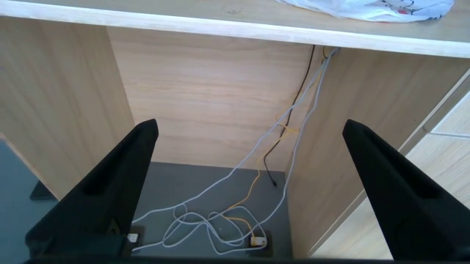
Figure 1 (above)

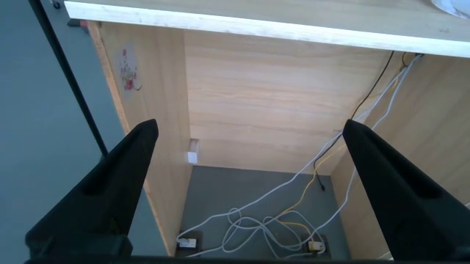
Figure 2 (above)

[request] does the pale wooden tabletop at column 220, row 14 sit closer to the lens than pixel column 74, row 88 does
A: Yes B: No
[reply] A
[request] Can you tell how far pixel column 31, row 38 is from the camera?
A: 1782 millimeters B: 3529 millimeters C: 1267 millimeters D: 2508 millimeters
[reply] A
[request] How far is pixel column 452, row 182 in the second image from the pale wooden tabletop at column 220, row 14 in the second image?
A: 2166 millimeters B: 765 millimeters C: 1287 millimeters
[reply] B
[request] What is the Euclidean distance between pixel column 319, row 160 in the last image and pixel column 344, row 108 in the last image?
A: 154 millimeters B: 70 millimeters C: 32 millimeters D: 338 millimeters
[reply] D
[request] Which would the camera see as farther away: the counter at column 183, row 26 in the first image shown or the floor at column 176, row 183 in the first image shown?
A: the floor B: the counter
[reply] A
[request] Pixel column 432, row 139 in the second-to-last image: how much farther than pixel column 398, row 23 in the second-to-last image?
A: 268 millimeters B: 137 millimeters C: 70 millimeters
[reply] B
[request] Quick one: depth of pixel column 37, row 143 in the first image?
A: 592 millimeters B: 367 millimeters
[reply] A
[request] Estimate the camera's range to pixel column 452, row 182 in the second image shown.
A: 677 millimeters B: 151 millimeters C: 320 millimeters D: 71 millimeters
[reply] A
